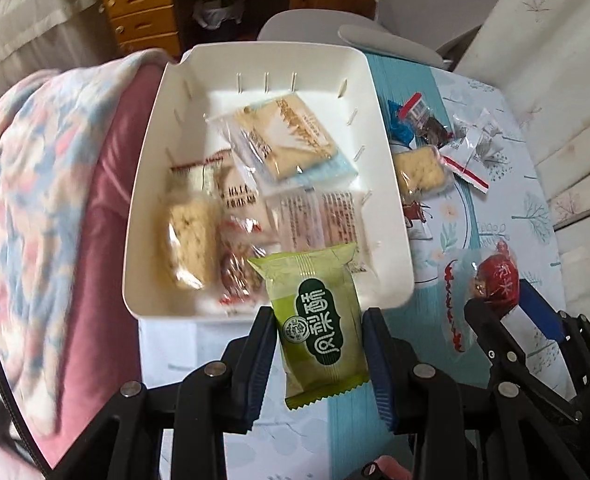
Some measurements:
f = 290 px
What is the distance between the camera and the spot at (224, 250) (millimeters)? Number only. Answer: 283
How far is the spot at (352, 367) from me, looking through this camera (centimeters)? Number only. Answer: 10.9
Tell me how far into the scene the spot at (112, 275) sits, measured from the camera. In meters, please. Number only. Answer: 0.470
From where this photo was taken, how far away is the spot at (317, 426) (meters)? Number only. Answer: 0.264
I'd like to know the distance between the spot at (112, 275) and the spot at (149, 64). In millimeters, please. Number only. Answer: 496
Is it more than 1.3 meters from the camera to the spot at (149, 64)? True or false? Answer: False.
